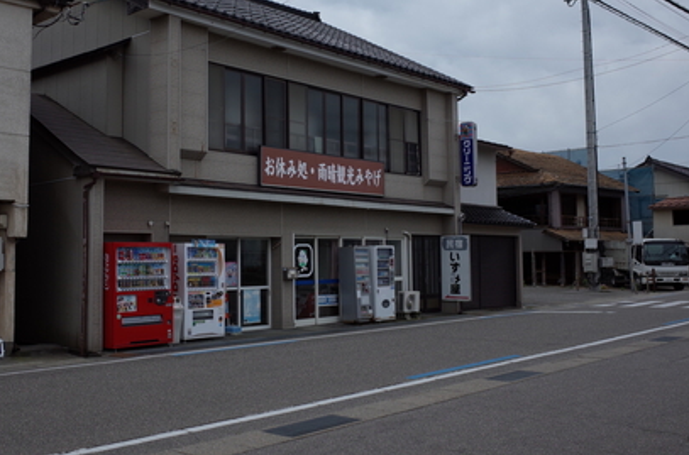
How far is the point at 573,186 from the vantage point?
4058cm

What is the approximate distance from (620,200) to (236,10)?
34589 mm

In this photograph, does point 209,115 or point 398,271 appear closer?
point 209,115

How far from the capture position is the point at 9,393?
31.7 feet

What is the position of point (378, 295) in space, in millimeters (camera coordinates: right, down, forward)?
(860, 1742, 19829)

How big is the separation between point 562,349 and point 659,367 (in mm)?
2475

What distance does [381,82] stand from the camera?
70.7 ft

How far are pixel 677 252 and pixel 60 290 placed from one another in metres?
31.4

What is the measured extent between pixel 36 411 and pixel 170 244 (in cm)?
661

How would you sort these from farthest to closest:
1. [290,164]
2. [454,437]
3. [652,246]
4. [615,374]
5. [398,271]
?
[652,246]
[398,271]
[290,164]
[615,374]
[454,437]

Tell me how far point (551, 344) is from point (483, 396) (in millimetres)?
5886

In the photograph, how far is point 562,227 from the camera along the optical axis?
40846 millimetres

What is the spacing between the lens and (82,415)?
27.4 ft

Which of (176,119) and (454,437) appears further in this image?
(176,119)

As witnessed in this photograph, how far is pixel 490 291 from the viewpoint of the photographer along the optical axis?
2477 cm

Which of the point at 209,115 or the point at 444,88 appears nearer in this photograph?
the point at 209,115

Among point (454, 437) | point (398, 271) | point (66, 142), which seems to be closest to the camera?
point (454, 437)

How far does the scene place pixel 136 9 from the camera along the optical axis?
15311 millimetres

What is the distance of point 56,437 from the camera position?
7.35 m

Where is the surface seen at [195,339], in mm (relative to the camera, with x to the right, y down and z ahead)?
(-3073, 2299, 15548)

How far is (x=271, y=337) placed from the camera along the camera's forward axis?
16.5 metres

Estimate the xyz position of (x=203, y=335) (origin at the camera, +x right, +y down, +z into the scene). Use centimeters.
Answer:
(-290, 223, 1555)

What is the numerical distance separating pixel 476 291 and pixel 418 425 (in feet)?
54.6
